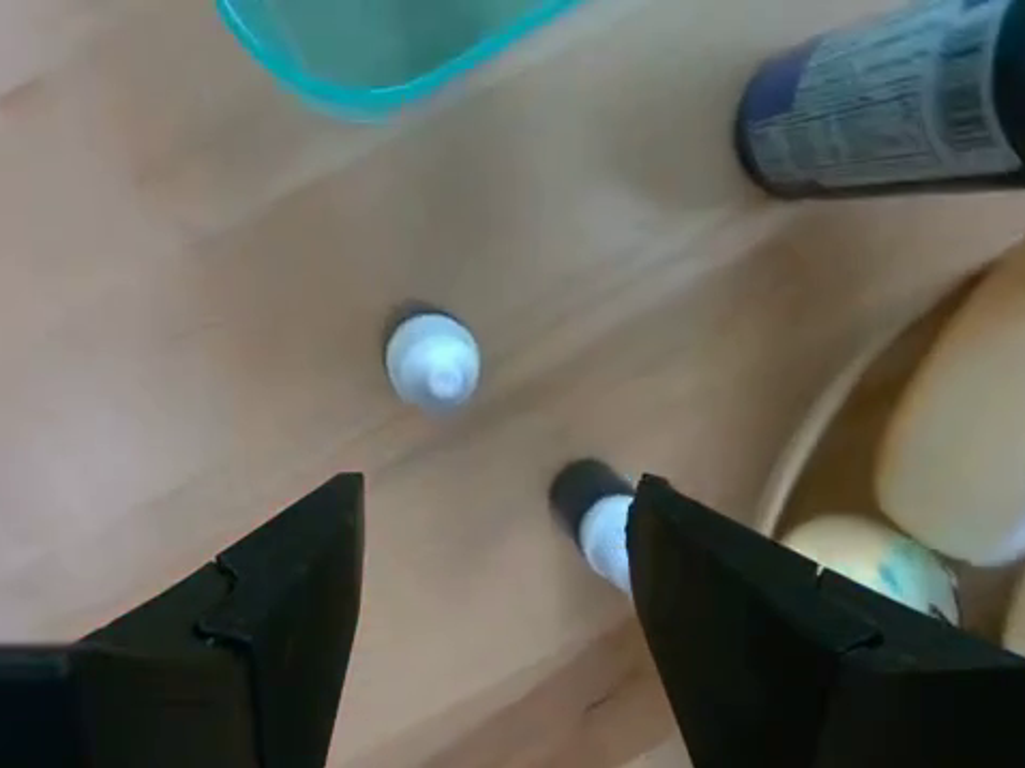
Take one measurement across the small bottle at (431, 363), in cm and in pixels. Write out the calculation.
Physical size ≈ 1.7 cm
Edge pixels: (412, 405), (451, 319)
Apparent size = √((451 - 412)² + (405 - 319)²) = 94 px
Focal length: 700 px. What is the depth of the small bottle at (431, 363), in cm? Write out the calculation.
Distance = focal length · physical size / apparent size = 700 · 1.7 / 94 = 12.7 cm
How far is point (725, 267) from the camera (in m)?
0.17
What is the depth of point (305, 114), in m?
0.15
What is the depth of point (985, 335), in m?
0.12
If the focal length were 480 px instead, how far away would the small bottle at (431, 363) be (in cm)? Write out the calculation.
Distance = focal length · physical size / apparent size = 480 · 1.7 / 94 = 8.7 cm
